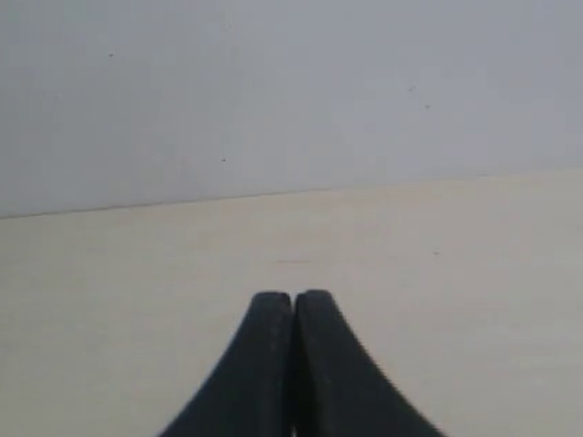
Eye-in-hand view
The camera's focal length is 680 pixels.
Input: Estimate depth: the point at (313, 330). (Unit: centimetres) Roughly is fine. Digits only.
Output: 10
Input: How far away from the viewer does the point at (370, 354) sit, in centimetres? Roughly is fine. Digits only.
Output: 47
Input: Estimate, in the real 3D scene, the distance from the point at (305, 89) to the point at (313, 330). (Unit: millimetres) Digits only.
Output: 579
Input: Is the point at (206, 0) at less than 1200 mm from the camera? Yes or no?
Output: Yes.
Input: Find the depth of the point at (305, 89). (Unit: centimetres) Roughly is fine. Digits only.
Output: 66
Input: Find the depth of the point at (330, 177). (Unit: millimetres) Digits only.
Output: 706
